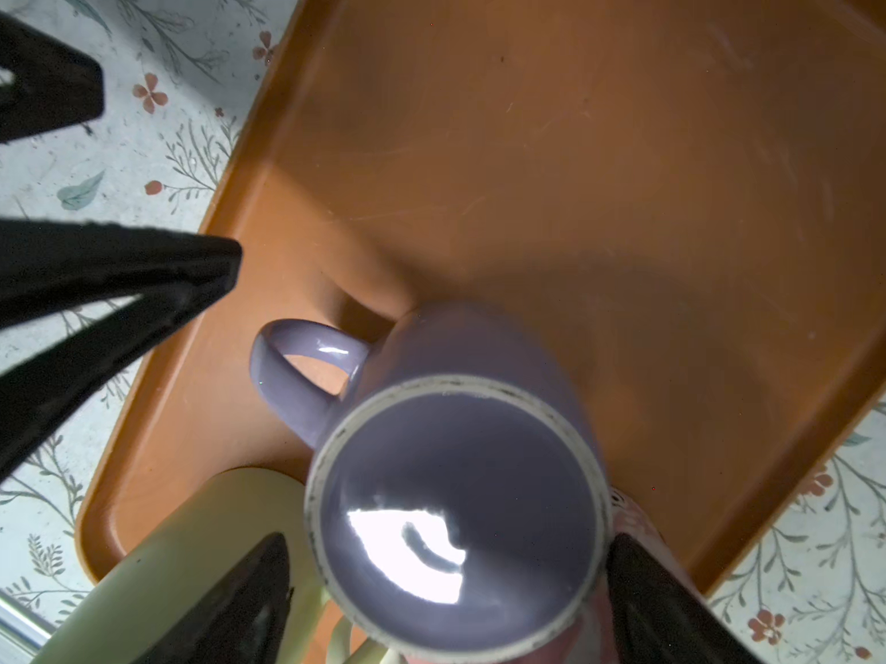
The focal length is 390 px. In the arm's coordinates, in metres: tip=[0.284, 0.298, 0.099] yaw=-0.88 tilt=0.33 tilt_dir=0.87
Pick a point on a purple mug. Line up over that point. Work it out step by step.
Purple mug: at (454, 505)
Spot straight below the gripper: (444, 554)
Gap right in the image ≈ 0.002 m
Gap up in the image ≈ 0.013 m
Image right, in the arm's axes = (cos(yaw), sin(yaw)) = (cos(-0.88), sin(-0.88)) = (0.637, -0.771)
Image up, in the arm's axes = (-sin(yaw), cos(yaw)) = (0.771, 0.637)
Move = gap right × image right + gap up × image up = 0.002 × (0.637, -0.771) + 0.013 × (0.771, 0.637) = (0.011, 0.007) m
Goal = tip + move = (0.284, 0.298) + (0.011, 0.007) = (0.295, 0.305) m
Distance to move = √(0.011² + 0.007²) = 0.013 m
Lined up before the move (within 0.02 m)? 0.013 < 0.02, so yes
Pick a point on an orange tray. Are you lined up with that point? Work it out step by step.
Orange tray: at (631, 178)
Spot straight below the gripper: (444, 554)
Gap right in the image ≈ 0.072 m
Gap up in the image ≈ 0.100 m
Image right, in the arm's axes = (cos(yaw), sin(yaw)) = (cos(-0.88), sin(-0.88)) = (0.637, -0.771)
Image up, in the arm's axes = (-sin(yaw), cos(yaw)) = (0.771, 0.637)
Move = gap right × image right + gap up × image up = 0.072 × (0.637, -0.771) + 0.100 × (0.771, 0.637) = (0.123, 0.008) m
Goal = tip + move = (0.284, 0.298) + (0.123, 0.008) = (0.407, 0.306) m
Distance to move = √(0.123² + 0.008²) = 0.123 m
Lined up (within 0.02 m)? 0.123 ≥ 0.02, so no
